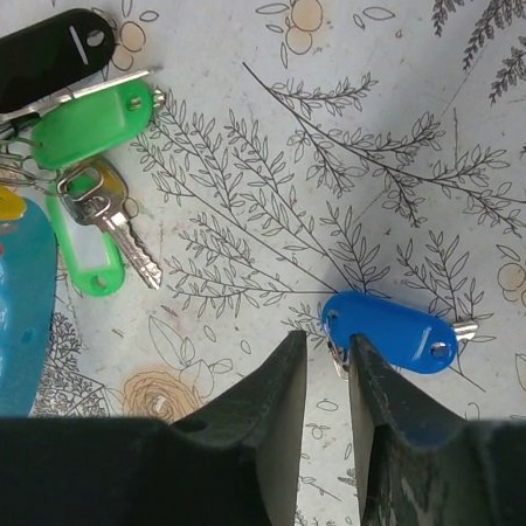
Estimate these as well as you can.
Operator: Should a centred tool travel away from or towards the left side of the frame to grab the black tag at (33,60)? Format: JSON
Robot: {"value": "towards"}
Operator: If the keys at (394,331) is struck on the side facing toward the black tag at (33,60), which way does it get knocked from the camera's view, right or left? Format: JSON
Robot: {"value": "right"}
